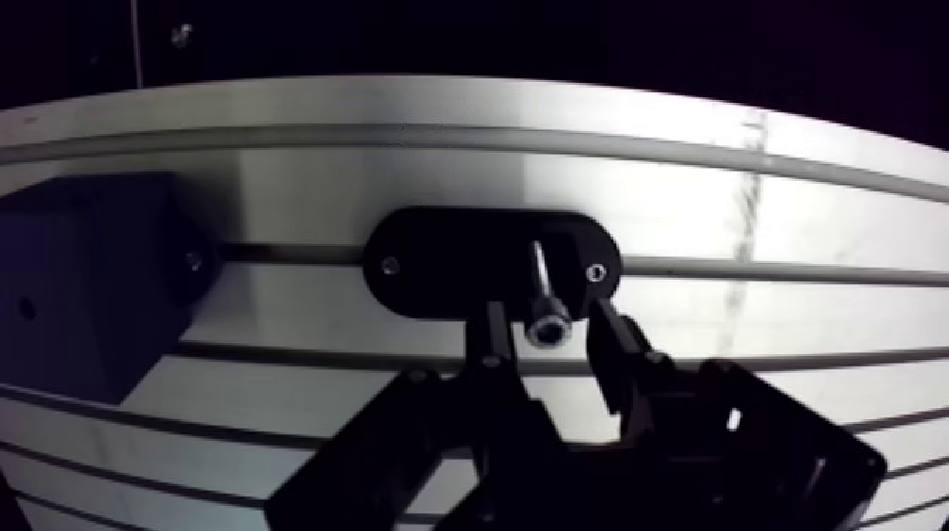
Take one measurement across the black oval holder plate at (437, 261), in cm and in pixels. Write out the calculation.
Actual size ≈ 10.3 cm
Opposite edges: (363, 260), (620, 269)
Size in pixels = √((620 − 363)² + (269 − 260)²) = 257 px
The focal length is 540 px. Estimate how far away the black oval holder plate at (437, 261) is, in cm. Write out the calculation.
Distance = focal length × actual size / size in pixels = 540 × 10.3 / 257 = 21.6 cm
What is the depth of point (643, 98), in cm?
19.9
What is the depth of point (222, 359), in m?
0.242
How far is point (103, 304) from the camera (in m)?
0.162
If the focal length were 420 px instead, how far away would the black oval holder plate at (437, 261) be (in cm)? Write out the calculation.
Distance = focal length × actual size / size in pixels = 420 × 10.3 / 257 = 16.8 cm
